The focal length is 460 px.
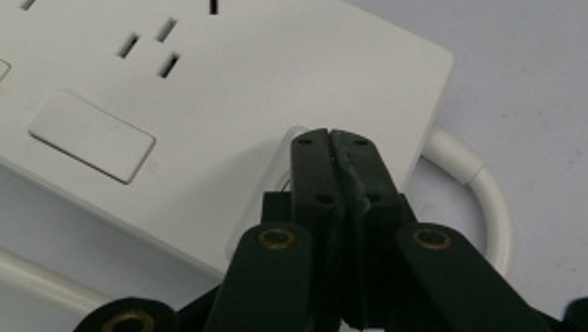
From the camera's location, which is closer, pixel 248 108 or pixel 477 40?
pixel 248 108

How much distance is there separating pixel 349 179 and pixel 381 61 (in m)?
0.053

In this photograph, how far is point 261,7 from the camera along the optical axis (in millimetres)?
130

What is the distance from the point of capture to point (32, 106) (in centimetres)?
11.7

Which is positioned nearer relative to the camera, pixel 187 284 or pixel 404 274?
pixel 404 274

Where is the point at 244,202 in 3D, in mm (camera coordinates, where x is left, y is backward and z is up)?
(12, -112, -9)

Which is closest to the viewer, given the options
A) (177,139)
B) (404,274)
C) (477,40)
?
(404,274)

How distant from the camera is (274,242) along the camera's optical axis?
0.074m

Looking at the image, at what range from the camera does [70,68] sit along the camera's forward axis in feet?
0.397

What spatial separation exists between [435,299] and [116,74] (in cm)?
9.9

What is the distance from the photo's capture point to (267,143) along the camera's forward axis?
0.384 ft

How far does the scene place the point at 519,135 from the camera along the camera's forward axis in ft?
0.485

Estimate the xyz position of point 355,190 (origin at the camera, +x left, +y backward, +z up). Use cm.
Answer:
(-1.1, -8.3, -0.4)

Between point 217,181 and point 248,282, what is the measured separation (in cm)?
5.2

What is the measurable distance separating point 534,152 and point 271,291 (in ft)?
0.388

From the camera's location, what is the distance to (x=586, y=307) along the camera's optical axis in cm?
6.2

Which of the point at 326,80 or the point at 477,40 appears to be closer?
the point at 326,80

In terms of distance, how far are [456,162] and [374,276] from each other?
67 millimetres

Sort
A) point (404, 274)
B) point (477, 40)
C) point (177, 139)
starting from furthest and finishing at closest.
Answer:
point (477, 40) → point (177, 139) → point (404, 274)

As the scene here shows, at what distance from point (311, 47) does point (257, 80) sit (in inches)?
0.73

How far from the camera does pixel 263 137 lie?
117 mm

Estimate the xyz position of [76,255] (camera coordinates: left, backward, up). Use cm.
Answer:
(6.1, -12.8, -2.5)

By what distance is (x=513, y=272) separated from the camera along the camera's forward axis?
0.133 meters
